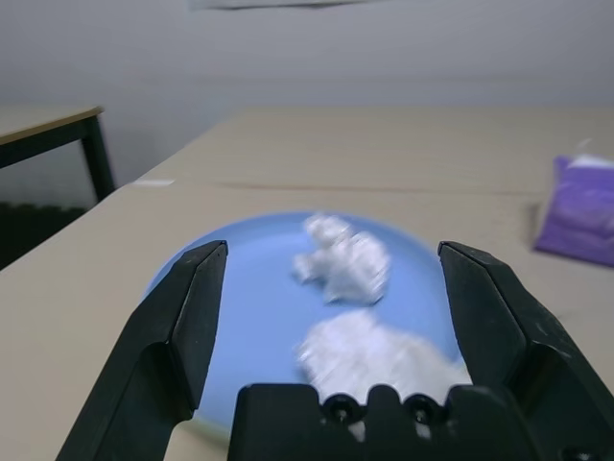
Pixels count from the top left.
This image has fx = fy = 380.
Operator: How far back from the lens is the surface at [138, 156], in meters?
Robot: 1.531 m
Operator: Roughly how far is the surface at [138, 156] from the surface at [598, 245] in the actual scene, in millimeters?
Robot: 1572 mm
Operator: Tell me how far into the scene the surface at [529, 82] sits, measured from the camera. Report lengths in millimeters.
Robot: 1103 mm
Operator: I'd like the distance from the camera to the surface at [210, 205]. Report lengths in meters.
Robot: 0.428 m
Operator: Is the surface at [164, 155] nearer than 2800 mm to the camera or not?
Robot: yes
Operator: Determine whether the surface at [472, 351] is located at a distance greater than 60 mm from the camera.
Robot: yes
